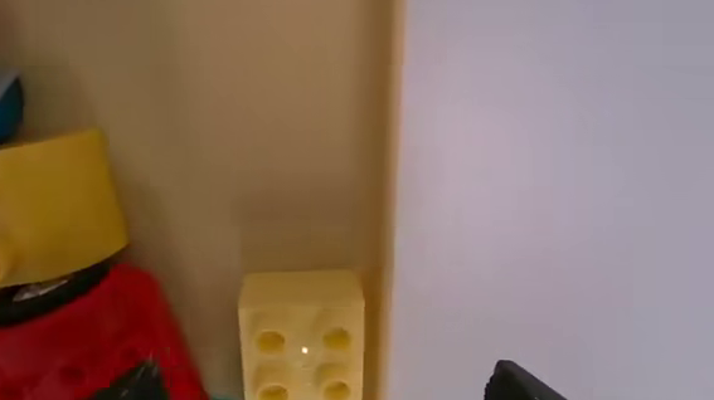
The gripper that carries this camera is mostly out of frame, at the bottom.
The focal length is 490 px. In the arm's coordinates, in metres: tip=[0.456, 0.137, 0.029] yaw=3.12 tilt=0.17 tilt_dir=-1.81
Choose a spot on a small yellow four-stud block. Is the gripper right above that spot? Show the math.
Small yellow four-stud block: at (301, 346)
Spot straight below the gripper: (319, 309)
Error right in the image ≈ -0.005 m
Error up in the image ≈ -0.010 m
Image right, in the arm's axes = (cos(yaw), sin(yaw)) = (cos(3.12), sin(3.12)) = (-1.000, 0.022)
Image up, in the arm's axes = (-sin(yaw), cos(yaw)) = (-0.022, -1.000)
Move = error right × image right + error up × image up = -0.005 × (-1.000, 0.022) + (-0.010) × (-0.022, -1.000) = (0.005, 0.010) m
Target = tip + move = (0.456, 0.137) + (0.005, 0.010) = (0.461, 0.147) m
Distance to move = √(0.005² + 0.010²) = 0.011 m
Lined up (within 0.02 m)? 0.011 < 0.02, so yes
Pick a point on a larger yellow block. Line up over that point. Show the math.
Larger yellow block: at (8, 214)
Spot straight below the gripper: (319, 309)
Error right in the image ≈ -0.069 m
Error up in the image ≈ 0.030 m
Image right, in the arm's axes = (cos(yaw), sin(yaw)) = (cos(3.12), sin(3.12)) = (-1.000, 0.022)
Image up, in the arm's axes = (-sin(yaw), cos(yaw)) = (-0.022, -1.000)
Move = error right × image right + error up × image up = -0.069 × (-1.000, 0.022) + 0.030 × (-0.022, -1.000) = (0.068, -0.032) m
Target = tip + move = (0.456, 0.137) + (0.068, -0.032) = (0.524, 0.105) m
Distance to move = √(0.068² + (-0.032)²) = 0.075 m
Lined up before the move (within 0.02 m)? 0.075 ≥ 0.02, so no
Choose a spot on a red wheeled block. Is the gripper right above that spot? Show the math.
Red wheeled block: at (48, 383)
Spot straight below the gripper: (319, 309)
Error right in the image ≈ -0.064 m
Error up in the image ≈ -0.010 m
Image right, in the arm's axes = (cos(yaw), sin(yaw)) = (cos(3.12), sin(3.12)) = (-1.000, 0.022)
Image up, in the arm's axes = (-sin(yaw), cos(yaw)) = (-0.022, -1.000)
Move = error right × image right + error up × image up = -0.064 × (-1.000, 0.022) + (-0.010) × (-0.022, -1.000) = (0.064, 0.009) m
Target = tip + move = (0.456, 0.137) + (0.064, 0.009) = (0.520, 0.146) m
Distance to move = √(0.064² + 0.009²) = 0.065 m
Lined up (within 0.02 m)? 0.065 ≥ 0.02, so no
